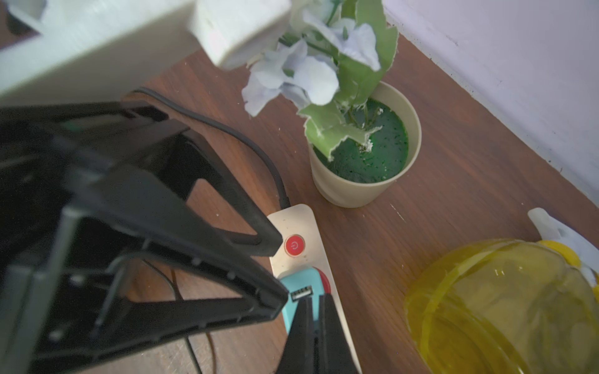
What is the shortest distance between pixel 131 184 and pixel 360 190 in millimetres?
133

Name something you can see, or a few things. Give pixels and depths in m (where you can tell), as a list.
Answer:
- teal cube-shaped plastic USB adapter (303, 281)
- yellow translucent spray bottle (502, 308): 0.116 m
- round red button (294, 245): 0.179 m

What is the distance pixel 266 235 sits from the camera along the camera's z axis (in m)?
0.13

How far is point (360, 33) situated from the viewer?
0.329ft

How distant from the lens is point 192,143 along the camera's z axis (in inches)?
4.34

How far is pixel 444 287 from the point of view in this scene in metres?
0.13

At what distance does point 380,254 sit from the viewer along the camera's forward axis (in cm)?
20.5

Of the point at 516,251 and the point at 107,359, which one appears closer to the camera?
the point at 107,359

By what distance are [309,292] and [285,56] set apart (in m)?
0.14

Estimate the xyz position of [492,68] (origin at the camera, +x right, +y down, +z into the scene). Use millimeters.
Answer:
(215, -129, 242)

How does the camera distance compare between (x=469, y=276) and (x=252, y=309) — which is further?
(x=469, y=276)

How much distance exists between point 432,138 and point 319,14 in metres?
0.20

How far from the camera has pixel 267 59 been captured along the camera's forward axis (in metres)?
0.10

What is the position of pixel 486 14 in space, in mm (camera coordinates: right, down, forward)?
(191, -171, 221)

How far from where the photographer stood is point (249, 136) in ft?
0.80

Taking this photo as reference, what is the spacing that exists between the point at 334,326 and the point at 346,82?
0.361 ft

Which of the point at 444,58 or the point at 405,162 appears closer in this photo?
the point at 405,162

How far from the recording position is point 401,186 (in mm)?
225
